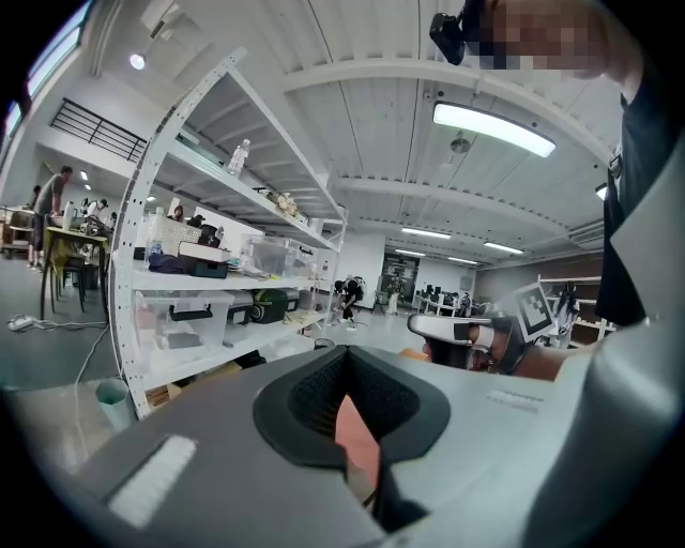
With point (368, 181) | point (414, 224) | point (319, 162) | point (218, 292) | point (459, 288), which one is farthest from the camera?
point (459, 288)

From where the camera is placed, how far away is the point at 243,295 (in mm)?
971

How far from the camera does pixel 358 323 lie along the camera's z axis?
3.773 m

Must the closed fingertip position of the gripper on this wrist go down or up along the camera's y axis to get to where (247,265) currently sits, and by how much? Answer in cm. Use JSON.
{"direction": "up", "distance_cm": 6.9}

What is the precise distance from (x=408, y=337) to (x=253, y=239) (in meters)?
3.449

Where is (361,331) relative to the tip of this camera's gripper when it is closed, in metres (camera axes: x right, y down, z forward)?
(0.325, 1.284, 3.185)

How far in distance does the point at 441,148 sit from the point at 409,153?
43.6 cm

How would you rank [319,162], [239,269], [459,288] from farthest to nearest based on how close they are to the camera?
[459,288] > [319,162] > [239,269]

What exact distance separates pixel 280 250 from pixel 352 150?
1.915m

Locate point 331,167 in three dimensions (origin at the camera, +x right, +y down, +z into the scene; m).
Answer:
(-0.229, -1.616, 2.333)

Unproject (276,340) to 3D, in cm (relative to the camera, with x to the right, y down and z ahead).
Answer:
(-81.8, 86.2, 174.1)

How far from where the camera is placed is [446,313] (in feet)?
14.762

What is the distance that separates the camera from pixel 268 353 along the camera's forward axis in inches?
56.95

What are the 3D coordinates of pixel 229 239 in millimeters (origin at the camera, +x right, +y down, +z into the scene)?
(-3176, -804, 3842)

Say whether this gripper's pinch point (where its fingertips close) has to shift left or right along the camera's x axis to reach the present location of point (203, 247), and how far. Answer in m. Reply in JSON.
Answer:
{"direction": "left", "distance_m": 0.519}

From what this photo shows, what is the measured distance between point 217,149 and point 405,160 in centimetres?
223.9

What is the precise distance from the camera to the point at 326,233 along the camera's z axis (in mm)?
5871

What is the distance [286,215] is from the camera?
0.939 metres

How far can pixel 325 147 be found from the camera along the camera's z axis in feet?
6.690

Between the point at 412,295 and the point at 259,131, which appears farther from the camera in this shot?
the point at 412,295

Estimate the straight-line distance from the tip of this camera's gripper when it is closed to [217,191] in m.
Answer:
1.000

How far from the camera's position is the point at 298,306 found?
74.55 inches

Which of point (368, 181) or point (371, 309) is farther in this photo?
point (371, 309)

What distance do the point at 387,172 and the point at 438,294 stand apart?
3.804m

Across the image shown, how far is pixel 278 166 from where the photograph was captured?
3.513 ft

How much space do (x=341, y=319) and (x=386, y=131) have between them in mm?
3748

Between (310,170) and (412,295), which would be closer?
(310,170)
